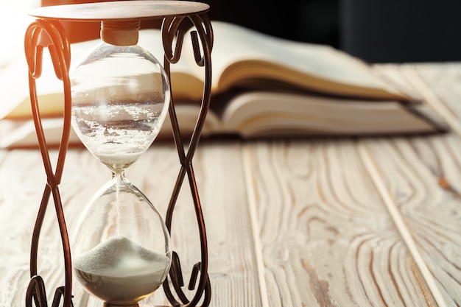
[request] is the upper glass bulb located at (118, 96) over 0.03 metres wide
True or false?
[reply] True
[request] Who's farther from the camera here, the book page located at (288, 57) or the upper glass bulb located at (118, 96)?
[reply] The book page
